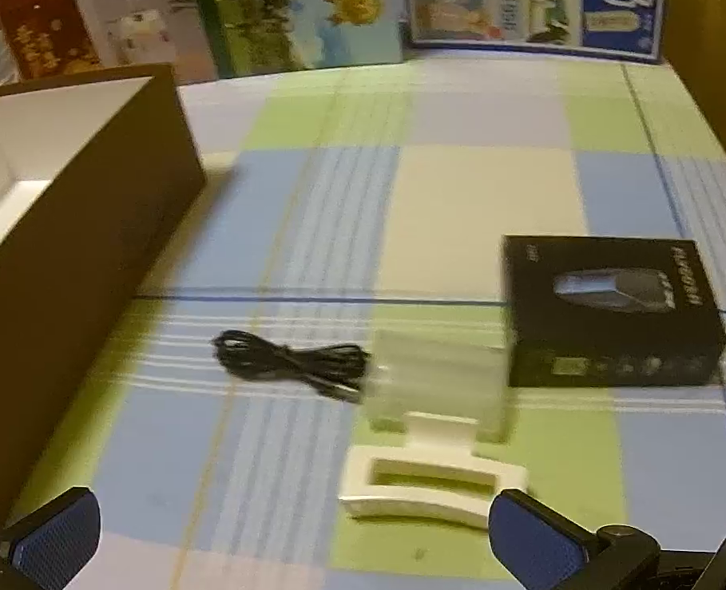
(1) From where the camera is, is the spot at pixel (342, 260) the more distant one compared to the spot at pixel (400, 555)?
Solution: yes
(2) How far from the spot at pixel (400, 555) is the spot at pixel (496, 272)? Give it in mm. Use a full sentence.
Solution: distance from the spot at pixel (496, 272) to the spot at pixel (400, 555) is roughly 196 mm
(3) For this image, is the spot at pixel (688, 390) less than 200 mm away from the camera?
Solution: no
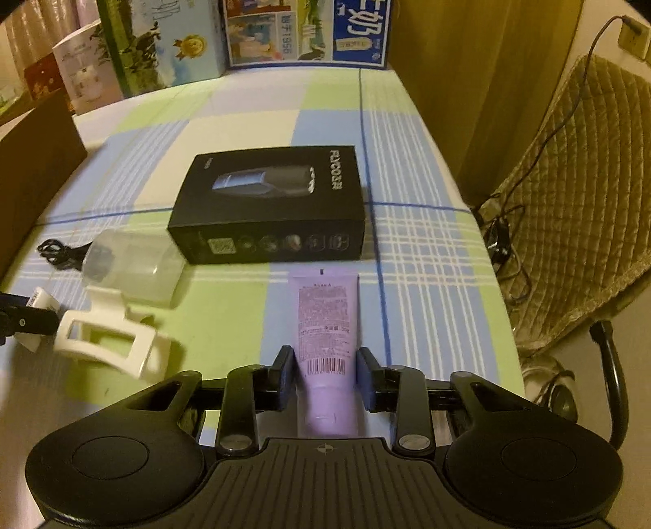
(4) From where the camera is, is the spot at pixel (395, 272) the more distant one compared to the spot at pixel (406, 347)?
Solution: yes
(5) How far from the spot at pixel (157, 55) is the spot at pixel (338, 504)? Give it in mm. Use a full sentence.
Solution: distance from the spot at pixel (338, 504) to the spot at pixel (157, 55) is roughly 594 mm
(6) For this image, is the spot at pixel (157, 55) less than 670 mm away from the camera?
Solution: yes
